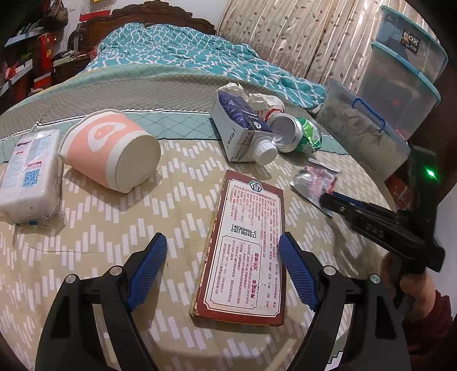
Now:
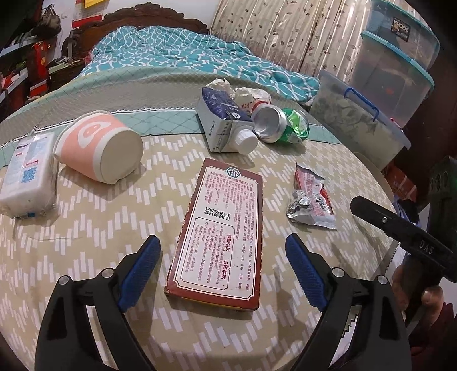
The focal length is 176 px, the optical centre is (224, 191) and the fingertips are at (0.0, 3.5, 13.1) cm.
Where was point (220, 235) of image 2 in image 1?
[247, 254]
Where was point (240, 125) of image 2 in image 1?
[261, 136]
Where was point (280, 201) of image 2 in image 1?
[296, 215]
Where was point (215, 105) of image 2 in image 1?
[234, 112]
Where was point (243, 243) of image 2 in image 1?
[270, 261]
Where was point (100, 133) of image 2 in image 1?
[115, 136]
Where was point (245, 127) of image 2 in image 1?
[265, 138]
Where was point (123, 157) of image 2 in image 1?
[140, 164]
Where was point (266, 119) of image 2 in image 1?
[282, 128]
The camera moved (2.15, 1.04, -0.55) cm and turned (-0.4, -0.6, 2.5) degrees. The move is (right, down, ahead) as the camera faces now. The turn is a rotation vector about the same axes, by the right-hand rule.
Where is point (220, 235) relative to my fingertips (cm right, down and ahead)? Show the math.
Same point in image 1: (247, 254)
Lens distortion: small
Corrected for the turn = (247, 254) rotated by (0.4, 0.6, -2.5) degrees = (252, 252)
Parallax in x = 252 - 220 = 32 px
Pixels from centre = 252 - 224 = 28 px
Depth = (focal length × move right - pixels from centre × move ahead) / parallax = (176 × 2.15 - 28 × (-0.55)) / 32 = (378.4 - (-15.4)) / 32 = 393.8 / 32 = 12.3 cm
Right of the camera = (x - centre x) × depth / focal length = (220 - 224) × 12.3 / 176 = -0.3 cm
Down from the camera = (y - centre y) × depth / focal length = (235 - 191) × 12.3 / 176 = 3.1 cm
Offset = (right, down, depth) - fingertips = (-0.3, 3.1, 12.3) - (0.0, 3.5, 13.1) = (-0.3, -0.4, -0.8) cm
Would the fingertips close on that exact spot? yes
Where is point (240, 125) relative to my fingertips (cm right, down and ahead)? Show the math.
Same point in image 1: (261, 136)
Lens distortion: small
Corrected for the turn = (261, 136) rotated by (0.4, 0.6, -2.5) degrees = (261, 133)
Parallax in x = 261 - 240 = 21 px
Pixels from centre = 261 - 224 = 37 px
Depth = (focal length × move right - pixels from centre × move ahead) / parallax = (176 × 2.15 - 37 × (-0.55)) / 21 = (378.4 - (-20.35)) / 21 = 398.75 / 21 = 19.0 cm
Right of the camera ≈ 1.8 cm
Down from the camera ≈ -7.6 cm
Offset = (right, down, depth) - fingertips = (1.8, -7.6, 19.0) - (0.0, 3.5, 13.1) = (1.8, -11.1, 5.9) cm
Would the fingertips close on that exact spot? no
